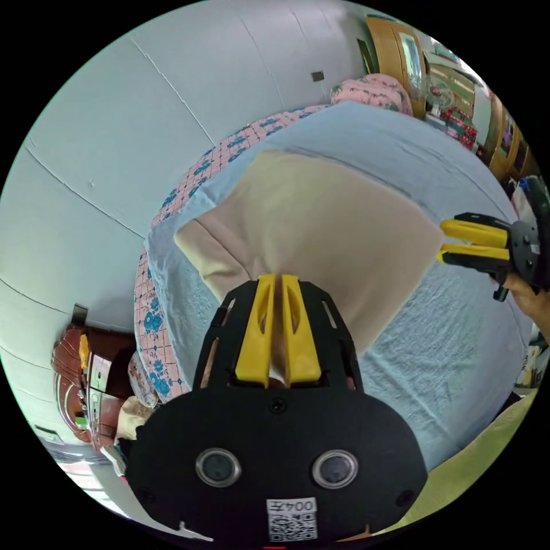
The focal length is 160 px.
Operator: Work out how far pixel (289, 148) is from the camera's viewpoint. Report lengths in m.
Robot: 0.424 metres.
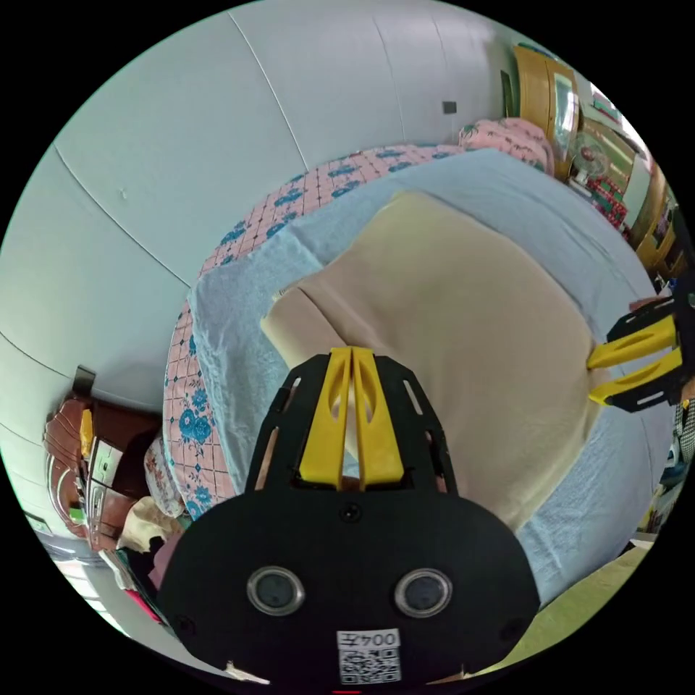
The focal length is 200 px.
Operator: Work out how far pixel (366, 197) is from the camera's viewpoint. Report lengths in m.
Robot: 0.406 metres.
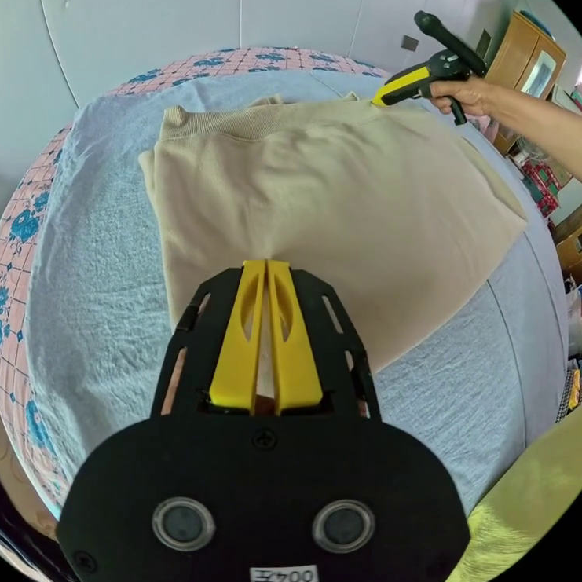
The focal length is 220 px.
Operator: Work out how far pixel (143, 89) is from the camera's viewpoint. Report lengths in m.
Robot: 0.322 metres.
